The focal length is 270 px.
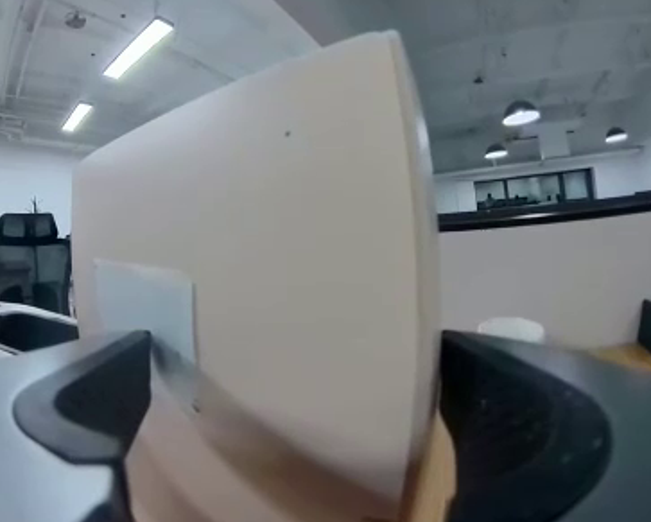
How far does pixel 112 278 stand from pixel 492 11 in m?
4.208

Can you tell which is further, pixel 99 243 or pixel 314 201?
pixel 99 243

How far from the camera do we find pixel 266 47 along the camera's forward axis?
2.956 meters

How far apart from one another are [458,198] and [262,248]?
6.422m

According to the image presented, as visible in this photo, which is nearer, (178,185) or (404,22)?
(178,185)

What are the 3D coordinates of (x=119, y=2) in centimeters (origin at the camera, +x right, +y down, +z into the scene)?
(-219.1, -271.0, 153.9)

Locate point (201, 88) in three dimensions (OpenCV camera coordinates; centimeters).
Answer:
(-210.8, -292.9, 372.0)

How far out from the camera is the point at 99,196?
100mm

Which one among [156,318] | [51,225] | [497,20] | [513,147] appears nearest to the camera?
[156,318]

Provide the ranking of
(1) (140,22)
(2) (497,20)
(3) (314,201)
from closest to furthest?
(3) (314,201) → (1) (140,22) → (2) (497,20)

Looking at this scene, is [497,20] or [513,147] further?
[513,147]

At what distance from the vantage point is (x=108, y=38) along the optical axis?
201.1cm

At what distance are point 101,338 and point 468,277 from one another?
53.0cm

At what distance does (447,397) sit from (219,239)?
8.7cm

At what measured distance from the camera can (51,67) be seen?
2.071 metres

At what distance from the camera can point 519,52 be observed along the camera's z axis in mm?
2900

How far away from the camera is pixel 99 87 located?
115.14 inches

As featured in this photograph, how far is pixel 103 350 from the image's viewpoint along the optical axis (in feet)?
0.199

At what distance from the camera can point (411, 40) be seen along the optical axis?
276.9 cm

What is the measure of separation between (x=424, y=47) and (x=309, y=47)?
64.40 inches

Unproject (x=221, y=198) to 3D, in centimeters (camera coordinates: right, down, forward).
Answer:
(-3.0, -1.8, 7.3)

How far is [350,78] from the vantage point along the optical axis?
0.179ft

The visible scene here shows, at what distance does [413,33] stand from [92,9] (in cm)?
396.4
